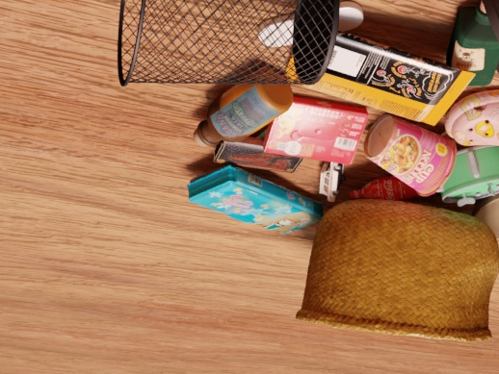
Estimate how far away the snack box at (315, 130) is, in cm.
125.5
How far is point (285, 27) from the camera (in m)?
1.104
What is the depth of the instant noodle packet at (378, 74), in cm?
114.8
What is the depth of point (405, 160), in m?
1.236
